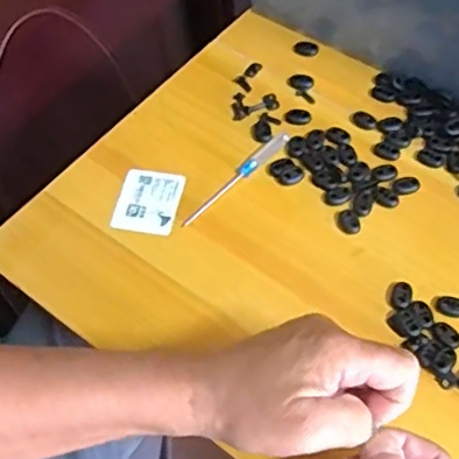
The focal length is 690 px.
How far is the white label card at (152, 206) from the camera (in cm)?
55.9
